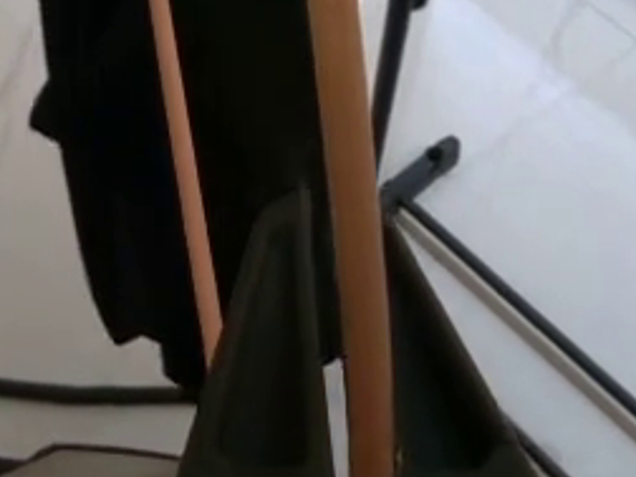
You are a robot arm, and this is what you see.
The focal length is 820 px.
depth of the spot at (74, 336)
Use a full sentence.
The estimated depth of the spot at (74, 336) from the camera is 105.8 cm.
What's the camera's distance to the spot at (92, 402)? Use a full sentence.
The estimated depth of the spot at (92, 402) from the camera is 102.3 cm.
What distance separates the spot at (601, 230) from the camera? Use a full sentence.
The estimated depth of the spot at (601, 230) from the camera is 121.8 cm.
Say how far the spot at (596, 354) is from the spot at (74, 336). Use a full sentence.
As the crow flies, the spot at (596, 354) to the spot at (74, 336) is 70.4 cm.
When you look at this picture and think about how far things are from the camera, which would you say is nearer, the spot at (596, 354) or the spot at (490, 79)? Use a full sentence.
Comparing the spot at (596, 354) with the spot at (490, 79), the nearer to the camera is the spot at (596, 354).
